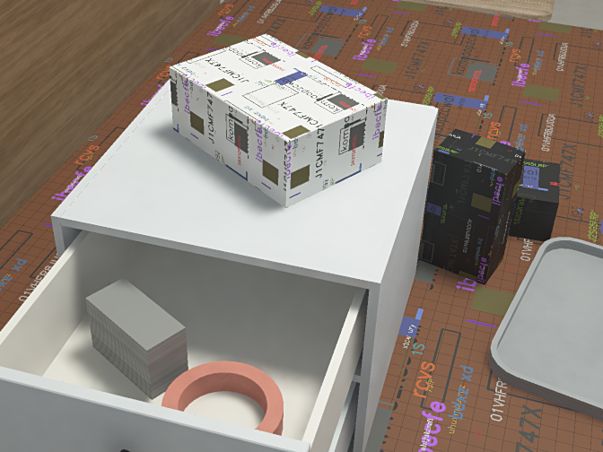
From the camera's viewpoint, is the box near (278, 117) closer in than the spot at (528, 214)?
Yes.

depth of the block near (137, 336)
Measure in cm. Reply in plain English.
About 76.7 centimeters.

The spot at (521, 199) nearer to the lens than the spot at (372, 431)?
No.

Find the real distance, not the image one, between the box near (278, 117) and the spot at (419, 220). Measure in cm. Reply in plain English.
About 28.1 centimeters apart.

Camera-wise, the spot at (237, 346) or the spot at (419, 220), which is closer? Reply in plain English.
I'd say the spot at (237, 346).

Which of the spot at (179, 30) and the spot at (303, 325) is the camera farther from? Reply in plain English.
The farther one is the spot at (179, 30).

